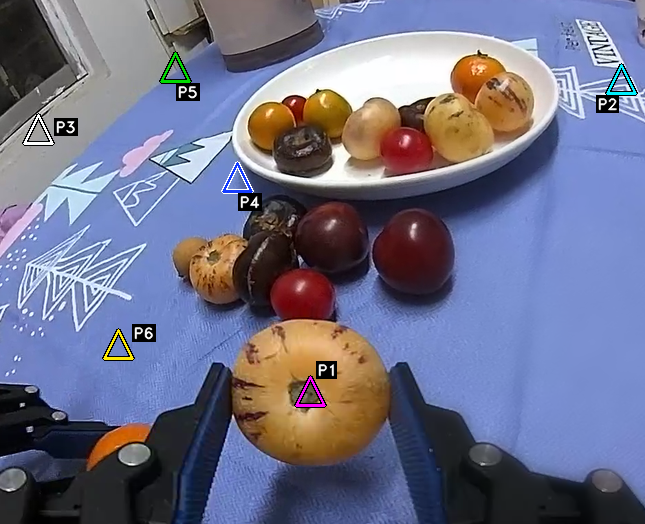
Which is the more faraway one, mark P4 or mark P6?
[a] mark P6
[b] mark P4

b

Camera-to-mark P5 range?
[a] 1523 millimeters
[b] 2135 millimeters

a

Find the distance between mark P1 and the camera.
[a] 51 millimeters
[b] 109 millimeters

b

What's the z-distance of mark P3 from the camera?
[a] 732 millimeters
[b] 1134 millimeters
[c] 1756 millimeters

b

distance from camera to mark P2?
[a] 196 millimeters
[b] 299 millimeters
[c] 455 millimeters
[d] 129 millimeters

b

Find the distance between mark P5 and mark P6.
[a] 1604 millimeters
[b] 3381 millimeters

a

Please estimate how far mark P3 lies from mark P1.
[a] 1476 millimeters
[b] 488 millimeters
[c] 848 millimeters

a

